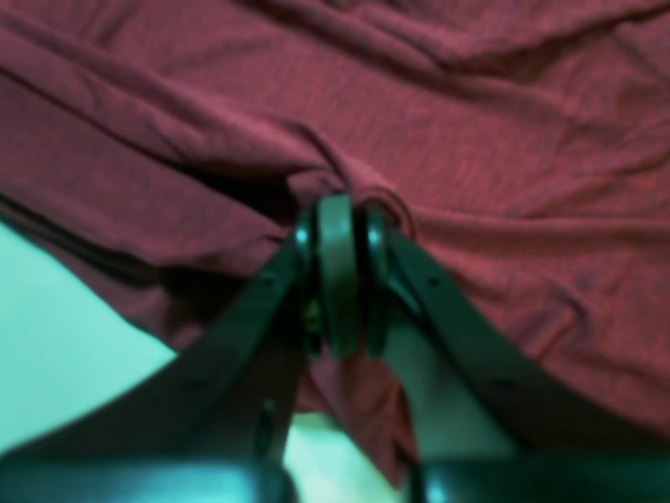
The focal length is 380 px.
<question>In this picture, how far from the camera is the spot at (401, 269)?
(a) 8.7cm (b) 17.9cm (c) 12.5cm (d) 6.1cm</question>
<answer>a</answer>
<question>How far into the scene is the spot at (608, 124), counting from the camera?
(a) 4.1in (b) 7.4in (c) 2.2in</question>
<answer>b</answer>
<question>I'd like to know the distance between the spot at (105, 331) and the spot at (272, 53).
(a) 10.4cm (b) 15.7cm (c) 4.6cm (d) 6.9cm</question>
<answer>b</answer>
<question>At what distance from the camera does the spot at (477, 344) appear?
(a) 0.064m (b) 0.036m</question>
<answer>a</answer>
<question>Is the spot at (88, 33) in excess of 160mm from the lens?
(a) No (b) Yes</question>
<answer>b</answer>
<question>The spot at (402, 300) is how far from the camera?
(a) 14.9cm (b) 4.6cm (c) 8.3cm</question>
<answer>c</answer>
